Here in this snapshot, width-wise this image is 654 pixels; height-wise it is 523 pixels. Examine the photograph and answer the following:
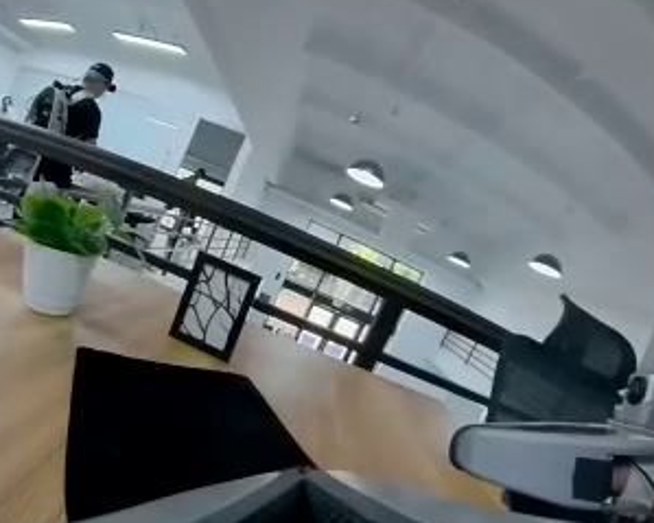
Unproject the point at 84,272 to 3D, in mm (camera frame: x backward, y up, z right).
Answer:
(-387, -6, -332)

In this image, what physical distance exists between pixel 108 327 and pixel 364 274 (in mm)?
644

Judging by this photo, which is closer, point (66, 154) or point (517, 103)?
point (66, 154)

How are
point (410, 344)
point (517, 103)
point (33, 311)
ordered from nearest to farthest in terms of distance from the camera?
point (33, 311) → point (517, 103) → point (410, 344)

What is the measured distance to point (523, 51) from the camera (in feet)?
9.475

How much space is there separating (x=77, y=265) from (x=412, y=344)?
21.971 ft

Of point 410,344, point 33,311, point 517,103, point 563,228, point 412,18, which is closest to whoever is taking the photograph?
point 33,311

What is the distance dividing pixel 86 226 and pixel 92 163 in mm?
618

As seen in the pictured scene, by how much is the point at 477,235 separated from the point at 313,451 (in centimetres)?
663.1

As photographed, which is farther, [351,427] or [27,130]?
[27,130]

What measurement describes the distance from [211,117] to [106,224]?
520.4 cm

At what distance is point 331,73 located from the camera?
168.53 inches

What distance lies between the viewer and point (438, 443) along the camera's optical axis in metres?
0.544

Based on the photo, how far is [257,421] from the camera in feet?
1.183

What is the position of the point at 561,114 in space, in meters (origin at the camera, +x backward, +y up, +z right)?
(-3.329, 1.738, 2.664)

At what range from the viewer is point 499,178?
15.740 ft

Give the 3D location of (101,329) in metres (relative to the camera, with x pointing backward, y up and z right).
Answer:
(-0.405, -0.090, -0.324)

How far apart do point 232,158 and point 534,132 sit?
4.271 m

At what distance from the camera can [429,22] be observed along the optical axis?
3.067 metres

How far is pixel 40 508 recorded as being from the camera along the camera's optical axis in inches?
5.10

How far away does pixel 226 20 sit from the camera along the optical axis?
2233 mm

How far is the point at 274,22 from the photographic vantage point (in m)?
2.837

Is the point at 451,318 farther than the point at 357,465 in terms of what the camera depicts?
Yes
